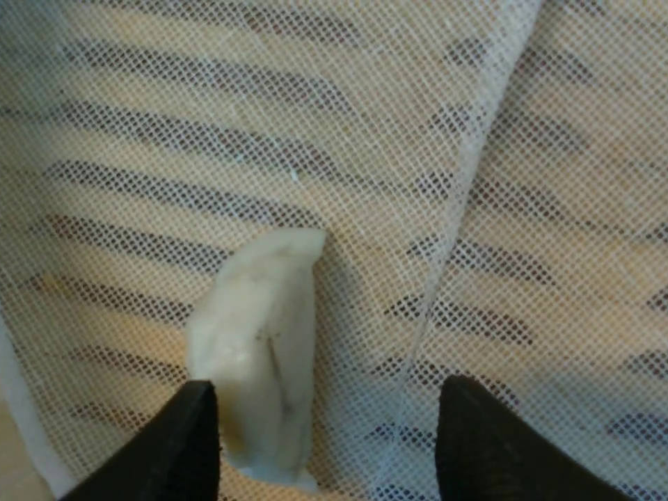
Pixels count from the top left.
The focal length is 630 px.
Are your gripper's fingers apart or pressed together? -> Apart
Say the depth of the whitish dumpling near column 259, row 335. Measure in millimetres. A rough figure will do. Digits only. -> 118
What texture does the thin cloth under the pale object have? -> A fine, open mesh weave
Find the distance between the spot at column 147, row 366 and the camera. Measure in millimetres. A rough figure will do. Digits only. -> 141
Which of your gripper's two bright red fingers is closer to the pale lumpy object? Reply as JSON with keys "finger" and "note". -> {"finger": "left", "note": "The gripper fingers are black, not bright red."}
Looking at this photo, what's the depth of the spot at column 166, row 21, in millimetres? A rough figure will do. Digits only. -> 138
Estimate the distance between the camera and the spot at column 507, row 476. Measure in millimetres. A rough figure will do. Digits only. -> 83
